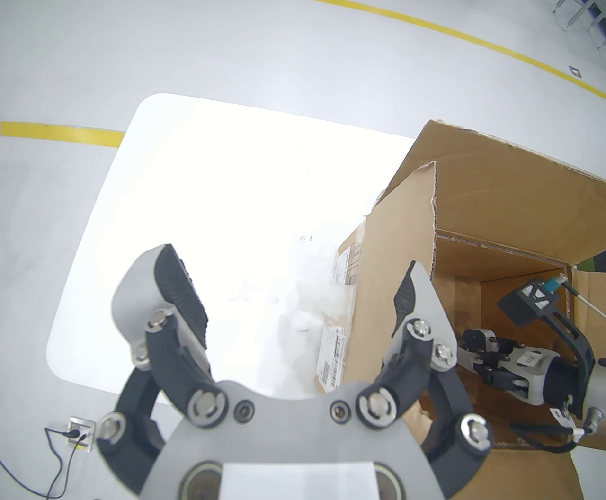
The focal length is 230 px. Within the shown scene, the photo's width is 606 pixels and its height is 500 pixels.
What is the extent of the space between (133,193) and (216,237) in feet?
0.62

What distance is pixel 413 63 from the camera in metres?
1.44

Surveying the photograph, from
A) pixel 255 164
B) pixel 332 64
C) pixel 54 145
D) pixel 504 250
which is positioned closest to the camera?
pixel 504 250

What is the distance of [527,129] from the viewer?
1406mm

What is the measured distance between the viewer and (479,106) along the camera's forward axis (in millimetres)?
1405

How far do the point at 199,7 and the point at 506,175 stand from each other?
218.3 cm

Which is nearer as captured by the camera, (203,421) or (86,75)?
(203,421)

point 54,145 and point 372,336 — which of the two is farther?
point 54,145

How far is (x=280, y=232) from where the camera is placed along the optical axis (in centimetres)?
43.1

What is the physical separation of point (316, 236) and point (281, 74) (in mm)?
1367

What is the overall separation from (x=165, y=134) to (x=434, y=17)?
239.3 centimetres

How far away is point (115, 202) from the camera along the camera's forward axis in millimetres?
420

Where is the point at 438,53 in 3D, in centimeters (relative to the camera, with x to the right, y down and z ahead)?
(101.8, -141.8, 149.1)

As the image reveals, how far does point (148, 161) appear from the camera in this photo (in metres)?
0.45

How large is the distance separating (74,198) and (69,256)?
11.66 inches

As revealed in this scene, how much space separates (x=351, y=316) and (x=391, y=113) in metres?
1.49

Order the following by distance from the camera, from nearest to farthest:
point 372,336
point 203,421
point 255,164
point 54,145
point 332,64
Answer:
1. point 203,421
2. point 372,336
3. point 255,164
4. point 54,145
5. point 332,64

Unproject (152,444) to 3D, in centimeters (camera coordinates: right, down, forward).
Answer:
(-4.4, 5.9, 6.5)

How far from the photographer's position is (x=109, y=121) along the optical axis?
1.15 meters

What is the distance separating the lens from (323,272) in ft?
1.38

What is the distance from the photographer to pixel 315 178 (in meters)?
0.46

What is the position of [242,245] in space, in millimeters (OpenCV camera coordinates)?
(-98, -14, 420)

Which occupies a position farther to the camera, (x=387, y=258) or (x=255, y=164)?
(x=255, y=164)
